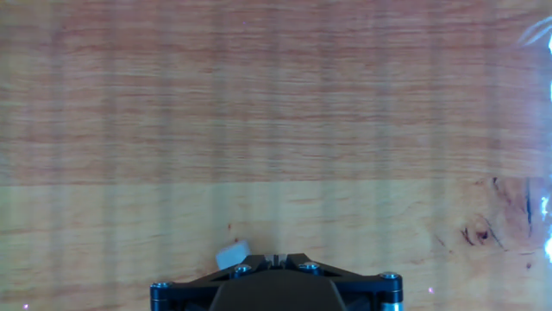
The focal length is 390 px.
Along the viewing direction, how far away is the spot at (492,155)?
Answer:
It's about 28.6 cm away.
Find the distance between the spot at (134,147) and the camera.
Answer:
It's about 28.9 cm away.
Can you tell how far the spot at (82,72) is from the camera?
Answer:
The camera is 29.1 cm from the spot at (82,72).
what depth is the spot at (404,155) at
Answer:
Roughly 28.7 cm.
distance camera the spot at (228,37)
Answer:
29.1 cm from the camera.
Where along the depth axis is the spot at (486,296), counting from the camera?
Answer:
It's 28.4 cm away.
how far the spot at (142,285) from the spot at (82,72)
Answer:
They're about 16.3 cm apart.
